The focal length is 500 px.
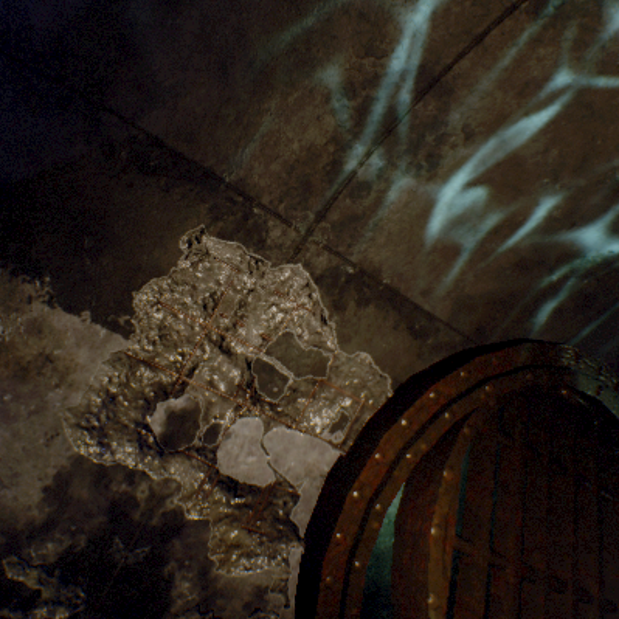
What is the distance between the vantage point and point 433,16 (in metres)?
2.20

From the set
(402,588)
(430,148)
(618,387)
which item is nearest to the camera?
(430,148)

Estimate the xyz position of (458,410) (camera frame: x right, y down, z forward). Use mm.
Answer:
(911, 605, 3288)

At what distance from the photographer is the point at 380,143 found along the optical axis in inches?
104

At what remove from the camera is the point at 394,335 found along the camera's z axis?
10.7 ft

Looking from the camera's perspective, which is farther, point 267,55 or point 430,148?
point 430,148

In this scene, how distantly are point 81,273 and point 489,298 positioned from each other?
8.25 feet

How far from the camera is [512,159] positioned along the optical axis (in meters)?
2.77

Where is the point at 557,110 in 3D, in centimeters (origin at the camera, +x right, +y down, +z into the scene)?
(126, -103, 256)

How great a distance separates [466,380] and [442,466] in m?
0.58

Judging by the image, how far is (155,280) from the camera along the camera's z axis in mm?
2564

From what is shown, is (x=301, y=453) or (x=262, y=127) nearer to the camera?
(x=262, y=127)

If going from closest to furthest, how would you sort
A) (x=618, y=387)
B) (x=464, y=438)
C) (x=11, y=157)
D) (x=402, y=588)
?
(x=11, y=157) < (x=402, y=588) < (x=464, y=438) < (x=618, y=387)

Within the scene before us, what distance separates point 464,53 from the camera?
234cm

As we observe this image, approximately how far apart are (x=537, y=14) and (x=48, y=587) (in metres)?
3.68

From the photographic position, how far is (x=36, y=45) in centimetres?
215

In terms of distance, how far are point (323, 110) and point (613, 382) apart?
3074 millimetres

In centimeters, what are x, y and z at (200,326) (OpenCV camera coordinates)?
(-61, 8, 273)

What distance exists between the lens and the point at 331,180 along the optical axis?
270 centimetres

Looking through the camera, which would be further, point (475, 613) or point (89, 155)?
point (475, 613)

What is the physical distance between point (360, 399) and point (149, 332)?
142 centimetres

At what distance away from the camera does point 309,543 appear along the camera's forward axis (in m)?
3.25

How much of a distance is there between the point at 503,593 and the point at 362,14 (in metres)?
3.35
